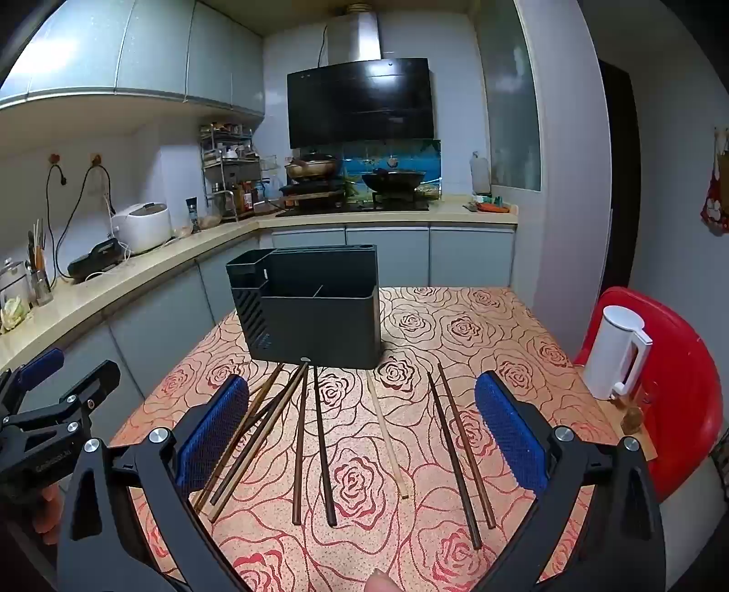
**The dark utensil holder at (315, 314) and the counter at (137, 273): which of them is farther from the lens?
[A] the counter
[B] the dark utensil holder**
[A]

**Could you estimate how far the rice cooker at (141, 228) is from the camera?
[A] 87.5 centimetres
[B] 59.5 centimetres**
[A]

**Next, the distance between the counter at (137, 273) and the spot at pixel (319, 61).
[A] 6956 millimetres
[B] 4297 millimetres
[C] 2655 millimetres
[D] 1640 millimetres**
[D]

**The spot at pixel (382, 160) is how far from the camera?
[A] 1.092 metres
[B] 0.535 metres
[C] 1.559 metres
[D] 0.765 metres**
[C]

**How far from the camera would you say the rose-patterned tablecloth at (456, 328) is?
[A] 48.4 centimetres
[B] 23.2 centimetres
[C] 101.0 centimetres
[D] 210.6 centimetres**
[A]

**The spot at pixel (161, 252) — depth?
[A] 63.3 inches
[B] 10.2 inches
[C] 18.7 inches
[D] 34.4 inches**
[D]

